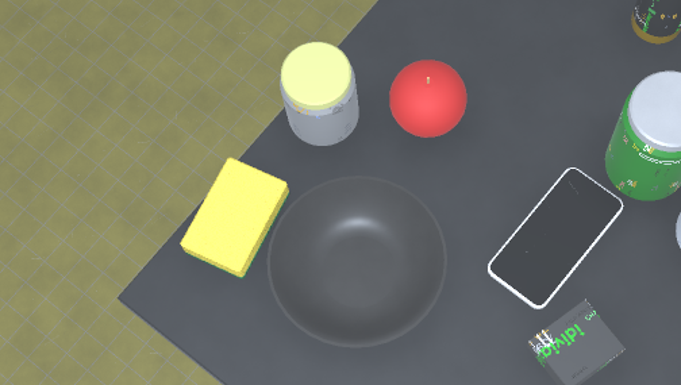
(1) Which is nearer to us in this shot, point [620, 176] or point [64, 134]?
Solution: point [620, 176]
(2) For this image, is the sponge at [235, 218] less than 70 inches away from the camera? Answer yes or no.
Solution: yes
(3) How far is the box at [576, 346] from where the picture was taken?
Solution: 43.3 inches
